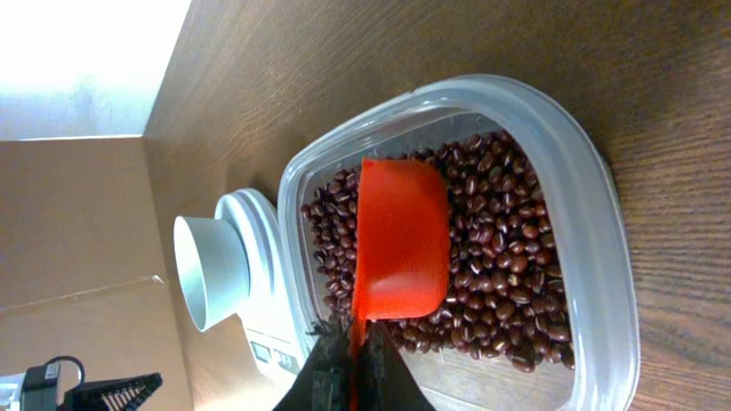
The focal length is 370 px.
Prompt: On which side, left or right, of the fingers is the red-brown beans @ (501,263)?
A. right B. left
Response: A.

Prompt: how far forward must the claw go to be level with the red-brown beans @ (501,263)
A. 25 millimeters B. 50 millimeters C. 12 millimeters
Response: B.

